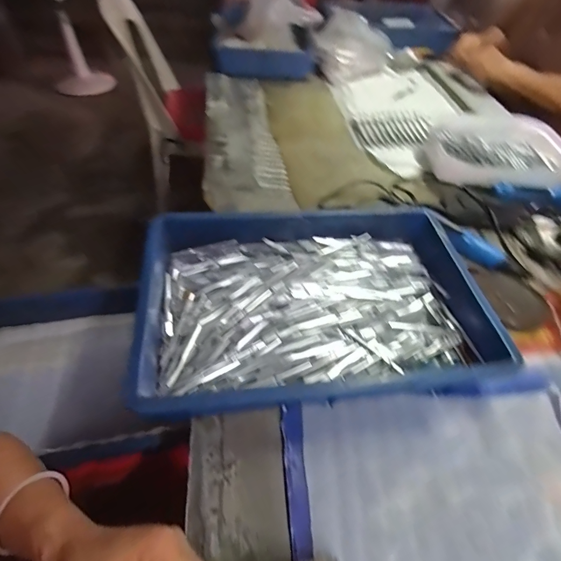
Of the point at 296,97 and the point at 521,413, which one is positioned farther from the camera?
the point at 296,97

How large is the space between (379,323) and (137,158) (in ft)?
5.39

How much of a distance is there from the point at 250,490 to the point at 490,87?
4.204 feet

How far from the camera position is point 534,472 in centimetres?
39.3

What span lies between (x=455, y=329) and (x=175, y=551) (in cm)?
41.3

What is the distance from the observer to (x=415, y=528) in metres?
0.36

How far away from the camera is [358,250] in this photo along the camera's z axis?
0.56 m

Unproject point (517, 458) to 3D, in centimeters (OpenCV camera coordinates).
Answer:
(27.0, 20.3, 40.5)

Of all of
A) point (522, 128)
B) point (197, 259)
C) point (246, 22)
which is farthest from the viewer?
point (246, 22)

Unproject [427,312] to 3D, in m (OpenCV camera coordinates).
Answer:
(0.207, 0.045, 0.500)

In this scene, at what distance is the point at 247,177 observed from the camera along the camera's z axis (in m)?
0.72

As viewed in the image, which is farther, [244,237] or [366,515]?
[244,237]

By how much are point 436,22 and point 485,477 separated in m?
1.89

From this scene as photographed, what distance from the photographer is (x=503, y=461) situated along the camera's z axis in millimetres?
405

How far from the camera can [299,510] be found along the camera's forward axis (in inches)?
14.11

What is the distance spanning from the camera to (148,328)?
43.7cm

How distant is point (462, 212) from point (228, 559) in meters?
0.63

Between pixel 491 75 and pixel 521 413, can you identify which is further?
pixel 491 75

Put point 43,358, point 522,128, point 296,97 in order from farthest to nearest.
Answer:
point 296,97 > point 522,128 > point 43,358

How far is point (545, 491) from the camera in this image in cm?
38.4

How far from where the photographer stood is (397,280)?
534 millimetres

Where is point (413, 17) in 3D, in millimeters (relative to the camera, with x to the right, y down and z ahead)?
(598, -1186, 1601)

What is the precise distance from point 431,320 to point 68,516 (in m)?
0.45
